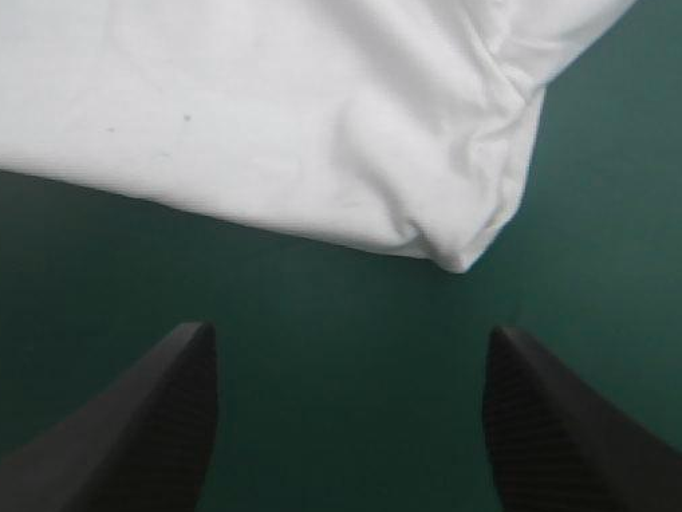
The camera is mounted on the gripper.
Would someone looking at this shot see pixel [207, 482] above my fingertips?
No.
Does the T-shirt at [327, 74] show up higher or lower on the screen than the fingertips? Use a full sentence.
The T-shirt at [327, 74] is higher in the picture.
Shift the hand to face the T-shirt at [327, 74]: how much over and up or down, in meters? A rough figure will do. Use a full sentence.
For a straight-on approach to the T-shirt at [327, 74], shift the end effector 0.01 meters to the left and 0.03 meters up.
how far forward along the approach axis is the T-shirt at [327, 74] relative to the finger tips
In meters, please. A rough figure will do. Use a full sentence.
The along-axis distance from the fingertips to the T-shirt at [327, 74] works out to 0.13 meters.
